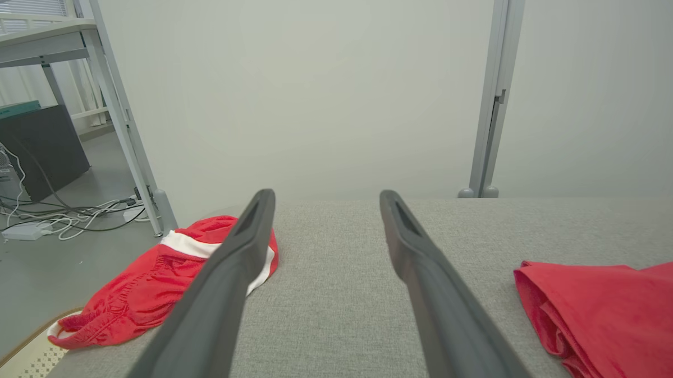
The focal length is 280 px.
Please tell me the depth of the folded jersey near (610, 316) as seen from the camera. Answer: 214 mm
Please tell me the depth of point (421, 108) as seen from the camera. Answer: 664 mm
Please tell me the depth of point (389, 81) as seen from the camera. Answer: 644 mm
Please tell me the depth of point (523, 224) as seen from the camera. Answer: 382 mm
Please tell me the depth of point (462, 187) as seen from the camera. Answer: 744 mm
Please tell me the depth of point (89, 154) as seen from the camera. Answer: 2084 mm
